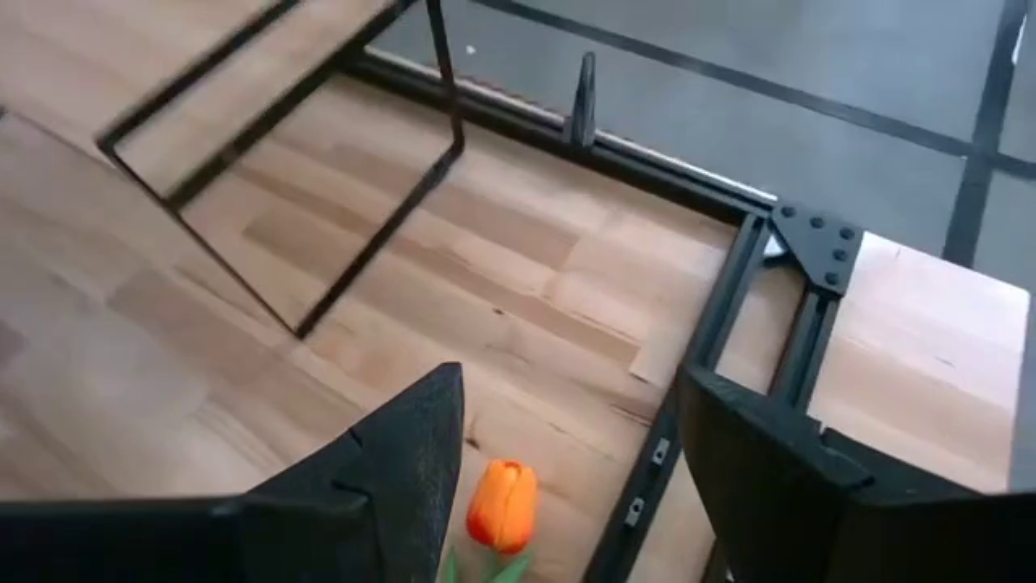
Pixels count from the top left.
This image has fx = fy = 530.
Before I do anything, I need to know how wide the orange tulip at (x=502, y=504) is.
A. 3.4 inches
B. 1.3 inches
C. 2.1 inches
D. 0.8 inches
B.
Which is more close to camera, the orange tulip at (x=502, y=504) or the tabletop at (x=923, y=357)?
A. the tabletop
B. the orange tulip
B.
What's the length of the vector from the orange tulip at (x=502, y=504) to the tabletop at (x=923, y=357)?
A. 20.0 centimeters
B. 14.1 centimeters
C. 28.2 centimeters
C.
